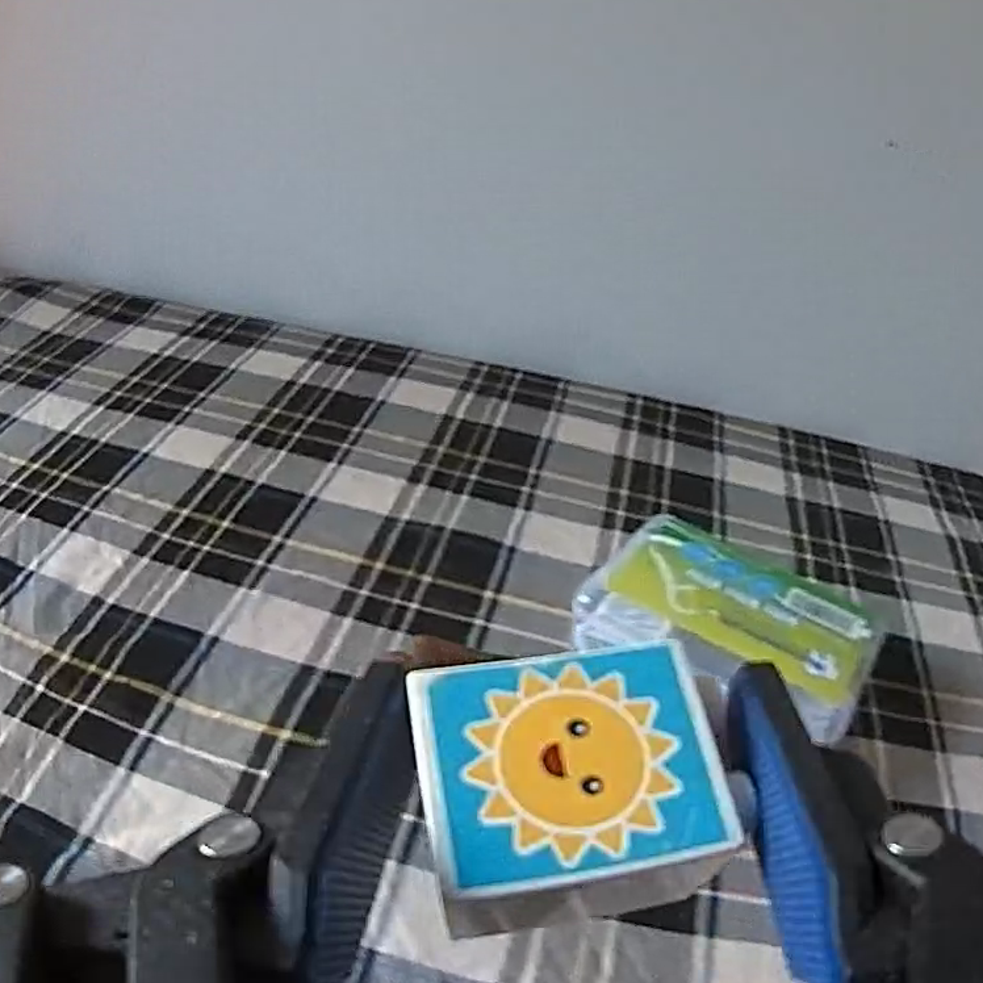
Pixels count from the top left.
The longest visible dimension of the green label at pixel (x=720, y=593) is 7.2 cm.
